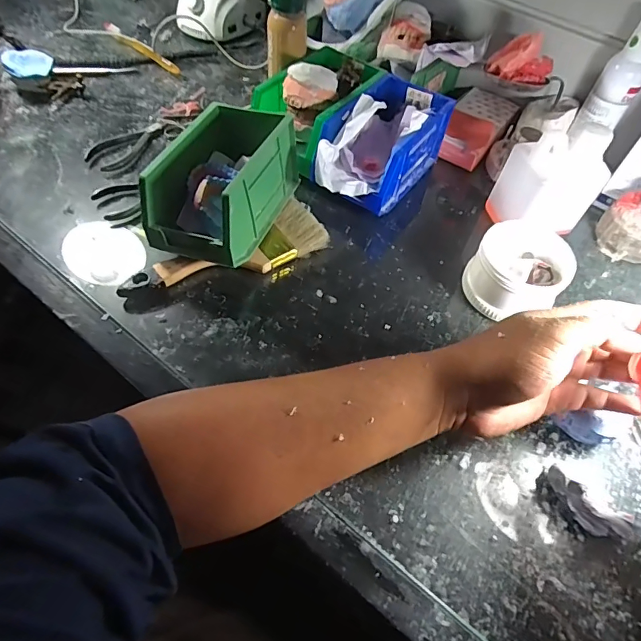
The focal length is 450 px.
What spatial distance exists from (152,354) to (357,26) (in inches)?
20.10

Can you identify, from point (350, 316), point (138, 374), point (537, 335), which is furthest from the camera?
point (350, 316)

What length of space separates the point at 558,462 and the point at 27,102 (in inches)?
30.17

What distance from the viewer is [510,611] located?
1.063ft

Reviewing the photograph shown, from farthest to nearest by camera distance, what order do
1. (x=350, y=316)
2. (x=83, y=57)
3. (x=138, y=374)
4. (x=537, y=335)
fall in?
1. (x=83, y=57)
2. (x=350, y=316)
3. (x=138, y=374)
4. (x=537, y=335)

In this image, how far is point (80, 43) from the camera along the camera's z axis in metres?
0.704

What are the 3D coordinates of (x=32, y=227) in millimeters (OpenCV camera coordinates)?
(-320, -103, 496)

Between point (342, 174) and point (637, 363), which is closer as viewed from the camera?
point (637, 363)

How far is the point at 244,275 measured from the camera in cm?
47.7

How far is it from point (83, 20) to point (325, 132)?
0.589m

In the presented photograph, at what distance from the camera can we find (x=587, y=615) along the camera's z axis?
326 mm

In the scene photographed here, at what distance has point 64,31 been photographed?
0.713m

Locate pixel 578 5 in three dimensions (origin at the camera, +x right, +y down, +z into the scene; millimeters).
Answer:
(318, -388, 550)

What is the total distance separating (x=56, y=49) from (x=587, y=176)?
0.770 m

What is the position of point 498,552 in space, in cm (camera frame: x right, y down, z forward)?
(13.8, 18.0, 34.5)

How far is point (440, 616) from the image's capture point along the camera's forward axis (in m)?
0.321

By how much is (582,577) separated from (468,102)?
0.599 meters

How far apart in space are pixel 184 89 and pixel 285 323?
43.8cm

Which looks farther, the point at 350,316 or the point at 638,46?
the point at 638,46

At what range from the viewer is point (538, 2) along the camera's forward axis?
1.873ft

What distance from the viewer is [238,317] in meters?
0.448

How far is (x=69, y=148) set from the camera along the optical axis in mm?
561

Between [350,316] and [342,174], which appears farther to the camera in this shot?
[342,174]
